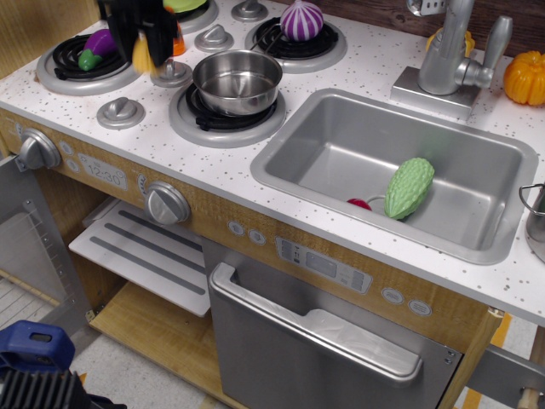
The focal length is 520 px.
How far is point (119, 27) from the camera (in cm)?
56.1
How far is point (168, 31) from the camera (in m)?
0.544
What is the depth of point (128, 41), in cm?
58.2
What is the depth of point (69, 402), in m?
0.215
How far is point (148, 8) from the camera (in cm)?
53.9
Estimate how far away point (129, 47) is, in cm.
58.7
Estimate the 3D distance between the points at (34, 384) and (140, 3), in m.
0.398
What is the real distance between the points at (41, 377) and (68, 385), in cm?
1.6
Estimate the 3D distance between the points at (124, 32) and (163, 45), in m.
0.045
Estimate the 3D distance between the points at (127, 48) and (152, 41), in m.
0.050
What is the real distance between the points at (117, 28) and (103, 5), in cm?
2.6
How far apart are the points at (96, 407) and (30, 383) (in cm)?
6.3
